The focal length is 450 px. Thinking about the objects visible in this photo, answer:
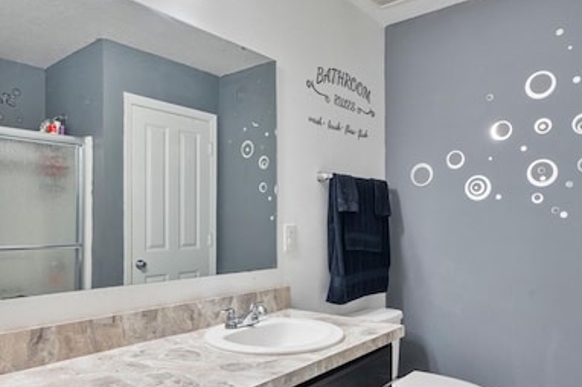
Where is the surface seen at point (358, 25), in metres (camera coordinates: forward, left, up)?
(2.56, -0.36, 0.89)

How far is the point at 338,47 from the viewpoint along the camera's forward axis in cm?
238

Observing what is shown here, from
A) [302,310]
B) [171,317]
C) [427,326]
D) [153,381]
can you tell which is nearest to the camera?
[153,381]

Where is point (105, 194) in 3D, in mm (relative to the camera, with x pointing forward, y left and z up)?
(1336, 541, -7)

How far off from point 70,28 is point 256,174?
2.63 feet

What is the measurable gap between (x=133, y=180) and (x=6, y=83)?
0.41 m

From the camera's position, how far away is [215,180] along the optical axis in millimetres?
1681

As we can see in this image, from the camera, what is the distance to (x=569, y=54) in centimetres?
215

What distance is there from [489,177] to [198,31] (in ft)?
5.11

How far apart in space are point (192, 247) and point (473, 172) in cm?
154

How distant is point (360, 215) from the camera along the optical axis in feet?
7.50

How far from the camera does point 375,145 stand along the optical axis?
263 centimetres

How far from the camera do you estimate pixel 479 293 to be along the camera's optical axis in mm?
2307

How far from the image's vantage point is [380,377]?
144 cm

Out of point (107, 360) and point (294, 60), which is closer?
point (107, 360)

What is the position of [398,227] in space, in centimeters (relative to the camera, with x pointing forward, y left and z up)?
(261, -62, -21)

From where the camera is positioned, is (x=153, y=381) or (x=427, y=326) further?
(x=427, y=326)

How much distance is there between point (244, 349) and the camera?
1219 millimetres

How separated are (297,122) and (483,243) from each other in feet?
3.73

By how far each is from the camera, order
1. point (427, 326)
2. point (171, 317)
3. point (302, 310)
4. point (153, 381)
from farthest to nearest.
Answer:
point (427, 326) → point (302, 310) → point (171, 317) → point (153, 381)

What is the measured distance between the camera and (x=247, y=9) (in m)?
1.89

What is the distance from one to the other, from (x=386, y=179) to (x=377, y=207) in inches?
13.4

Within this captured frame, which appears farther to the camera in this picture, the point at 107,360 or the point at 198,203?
the point at 198,203
